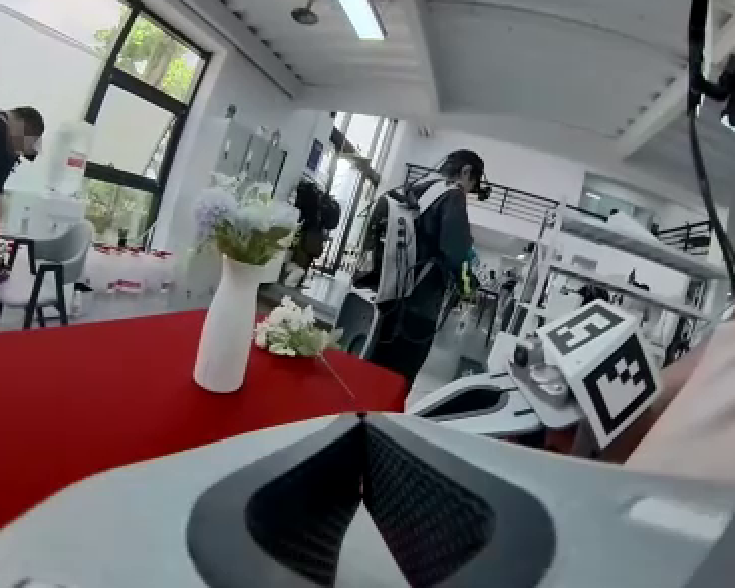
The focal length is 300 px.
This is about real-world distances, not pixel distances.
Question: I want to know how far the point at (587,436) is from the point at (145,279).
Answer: Looks like 3.07 m.

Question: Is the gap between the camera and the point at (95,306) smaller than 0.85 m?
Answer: no

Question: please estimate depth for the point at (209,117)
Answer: Roughly 2.56 m from the viewpoint.

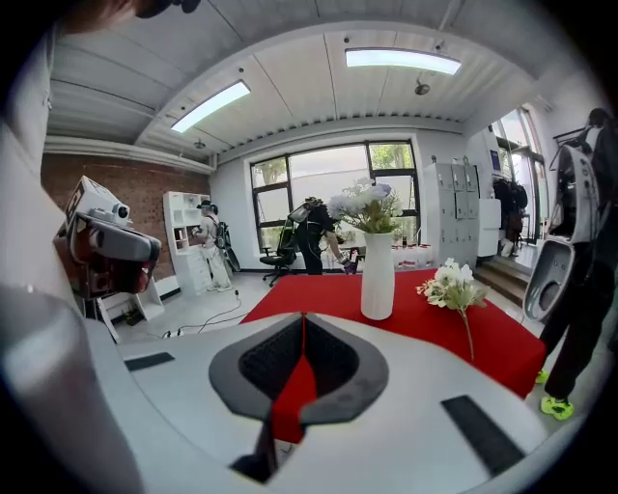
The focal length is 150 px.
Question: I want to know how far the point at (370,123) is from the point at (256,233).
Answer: Looks like 3.33 m.

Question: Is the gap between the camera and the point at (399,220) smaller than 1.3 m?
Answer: no

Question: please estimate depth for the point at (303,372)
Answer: Roughly 0.23 m from the viewpoint.

